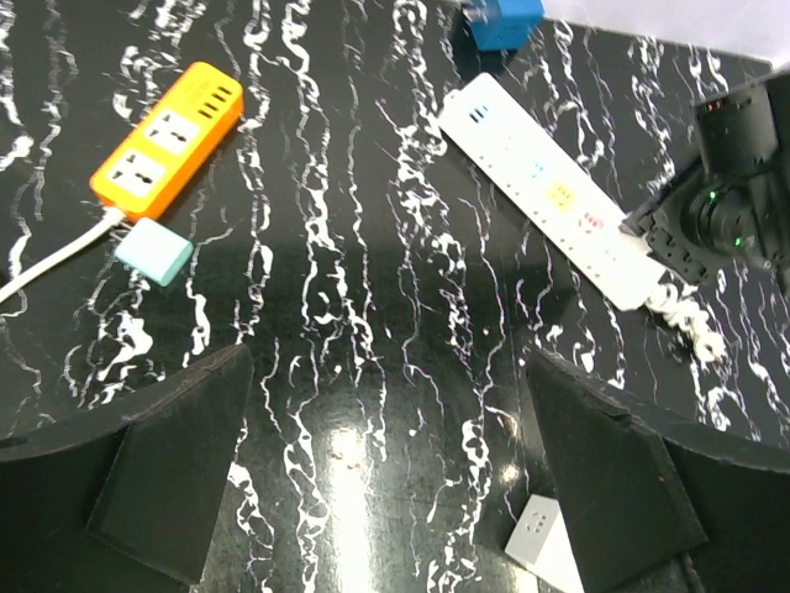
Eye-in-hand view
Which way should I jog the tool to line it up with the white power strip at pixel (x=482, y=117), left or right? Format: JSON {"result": "right"}
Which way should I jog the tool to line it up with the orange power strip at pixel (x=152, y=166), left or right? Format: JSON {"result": "left"}
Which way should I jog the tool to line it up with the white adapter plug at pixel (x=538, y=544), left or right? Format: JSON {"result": "right"}
